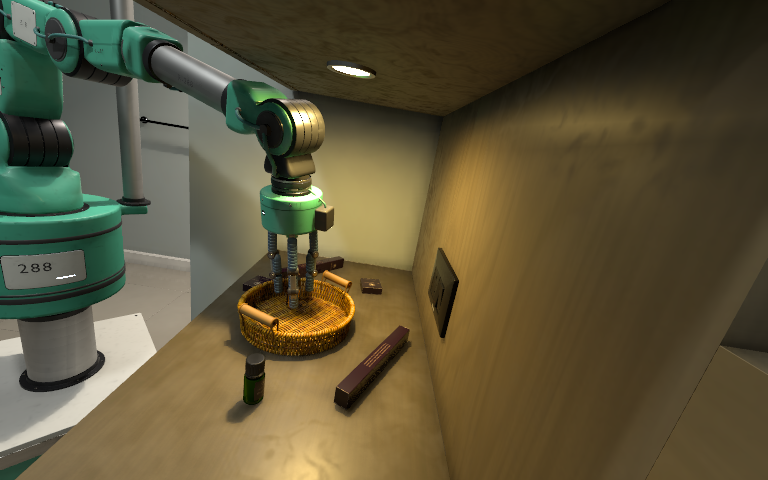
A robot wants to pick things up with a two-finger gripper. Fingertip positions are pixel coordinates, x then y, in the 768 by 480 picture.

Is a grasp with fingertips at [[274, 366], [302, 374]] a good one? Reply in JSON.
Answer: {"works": false, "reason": "misses"}

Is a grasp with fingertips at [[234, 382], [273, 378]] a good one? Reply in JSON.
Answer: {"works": true}

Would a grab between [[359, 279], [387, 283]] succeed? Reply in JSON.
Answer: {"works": false, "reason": "misses"}

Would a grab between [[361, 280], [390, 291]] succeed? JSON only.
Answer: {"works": false, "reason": "slips"}

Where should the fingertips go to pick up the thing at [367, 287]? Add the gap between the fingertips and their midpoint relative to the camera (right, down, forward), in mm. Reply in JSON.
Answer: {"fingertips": [[356, 287], [383, 289]], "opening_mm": 67, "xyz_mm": [-33, 116, 756]}

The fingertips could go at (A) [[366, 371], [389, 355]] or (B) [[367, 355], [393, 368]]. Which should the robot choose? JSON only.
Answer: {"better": "B", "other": "too_narrow"}

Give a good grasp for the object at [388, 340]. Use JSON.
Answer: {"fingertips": [[363, 356], [393, 371]]}

